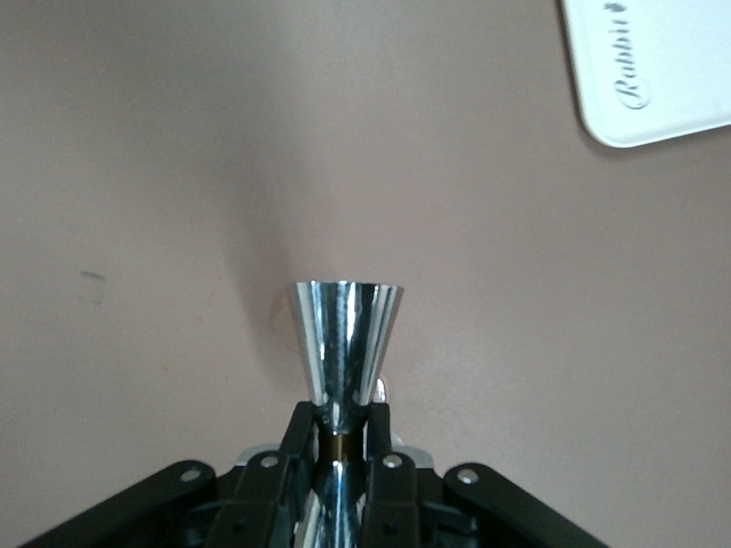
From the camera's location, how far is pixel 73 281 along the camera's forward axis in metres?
0.362

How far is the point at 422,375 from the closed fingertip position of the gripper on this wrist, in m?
0.224

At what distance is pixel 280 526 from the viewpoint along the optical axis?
0.313 ft

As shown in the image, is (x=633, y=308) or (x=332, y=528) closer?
(x=332, y=528)

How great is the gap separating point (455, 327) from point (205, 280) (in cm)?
21.3

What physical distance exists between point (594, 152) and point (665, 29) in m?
0.110

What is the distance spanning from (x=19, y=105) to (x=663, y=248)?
539 millimetres

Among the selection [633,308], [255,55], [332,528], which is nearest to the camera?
[332,528]

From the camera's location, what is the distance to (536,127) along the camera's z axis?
0.362 meters

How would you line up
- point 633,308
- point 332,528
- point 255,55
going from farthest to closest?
point 633,308 > point 255,55 > point 332,528

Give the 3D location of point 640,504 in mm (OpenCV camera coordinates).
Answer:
(246, 204, 398)

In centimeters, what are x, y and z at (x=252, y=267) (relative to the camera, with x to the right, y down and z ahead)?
(-9.6, -0.9, 36.6)

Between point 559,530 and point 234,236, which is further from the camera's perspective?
point 234,236

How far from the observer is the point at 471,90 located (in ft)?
1.172

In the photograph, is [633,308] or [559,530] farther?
[633,308]

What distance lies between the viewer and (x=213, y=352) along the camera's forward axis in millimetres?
372

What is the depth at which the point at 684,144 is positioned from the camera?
0.366 m

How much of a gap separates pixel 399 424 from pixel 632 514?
23.1cm

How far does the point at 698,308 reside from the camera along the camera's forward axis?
38.1cm

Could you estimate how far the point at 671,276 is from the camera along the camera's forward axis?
0.378m

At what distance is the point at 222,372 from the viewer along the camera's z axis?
0.374 metres

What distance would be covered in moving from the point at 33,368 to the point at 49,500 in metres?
0.117

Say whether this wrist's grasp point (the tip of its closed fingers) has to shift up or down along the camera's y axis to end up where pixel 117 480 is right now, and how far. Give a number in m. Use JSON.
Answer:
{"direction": "down", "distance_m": 0.112}

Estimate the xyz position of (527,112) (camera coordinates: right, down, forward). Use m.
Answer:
(0.129, -0.136, 0.360)

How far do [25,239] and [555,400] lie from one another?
46.5 cm

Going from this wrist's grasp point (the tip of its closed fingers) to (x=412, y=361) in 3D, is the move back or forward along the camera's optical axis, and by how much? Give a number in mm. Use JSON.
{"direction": "forward", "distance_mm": 214}

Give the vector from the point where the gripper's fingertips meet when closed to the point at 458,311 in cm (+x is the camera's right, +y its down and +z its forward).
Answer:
(8.6, -3.5, 21.1)
